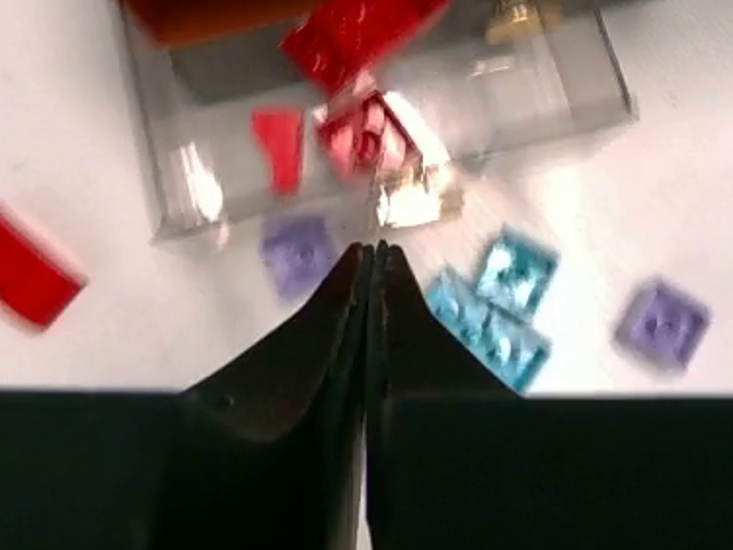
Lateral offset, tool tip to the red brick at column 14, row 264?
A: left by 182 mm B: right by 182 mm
A: left by 182 mm
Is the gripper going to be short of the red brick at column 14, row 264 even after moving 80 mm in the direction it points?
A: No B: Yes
B: Yes
